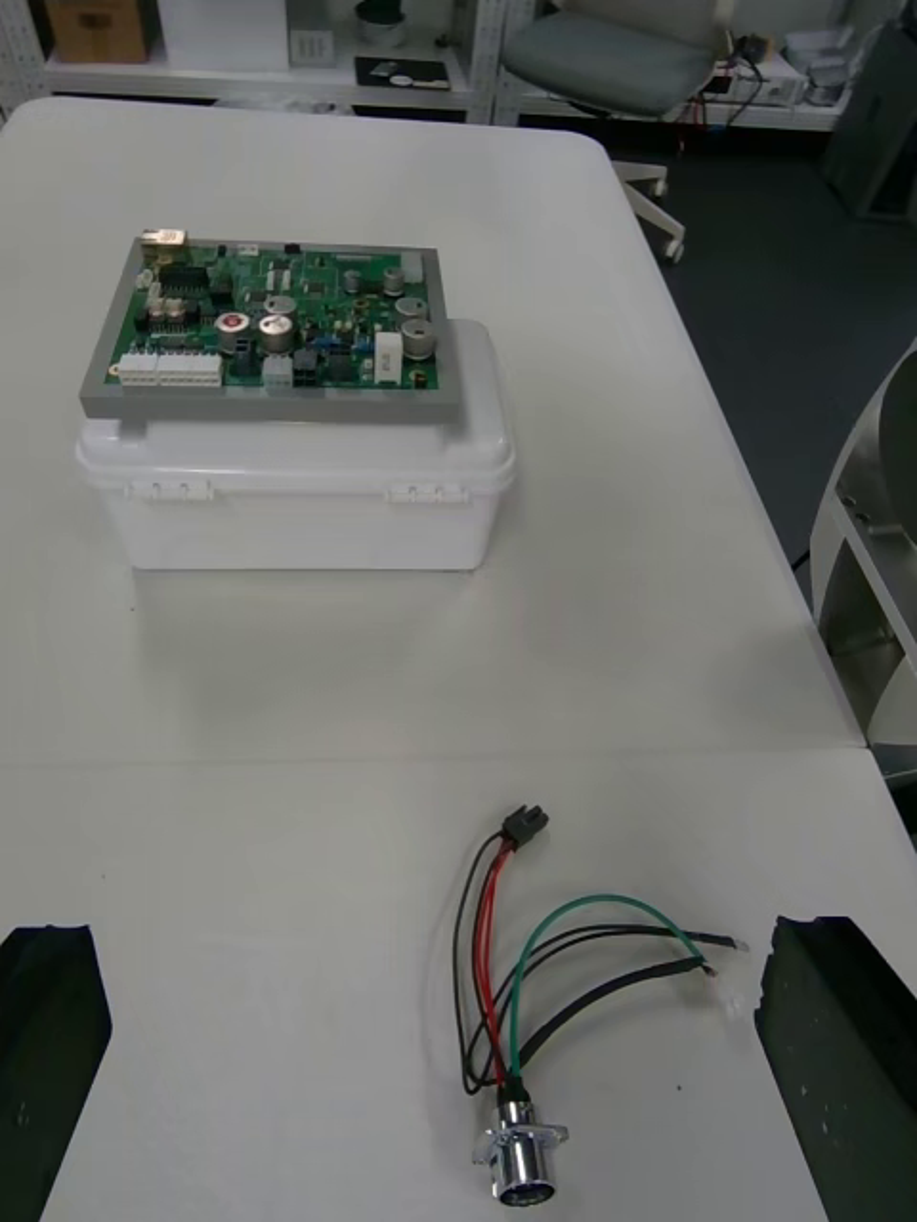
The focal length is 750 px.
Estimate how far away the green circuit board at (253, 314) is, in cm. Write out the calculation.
Actual size ≈ 16.0 cm
Edge pixels: (127, 311), (403, 319)
Size in pixels = √((403 − 127)² + (319 − 311)²) = 276 px
Depth = focal length × actual size / size in pixels = 750 × 16.0 / 276 = 43.5 cm
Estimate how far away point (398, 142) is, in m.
0.95
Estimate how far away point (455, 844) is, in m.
0.40
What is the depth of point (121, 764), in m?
0.41
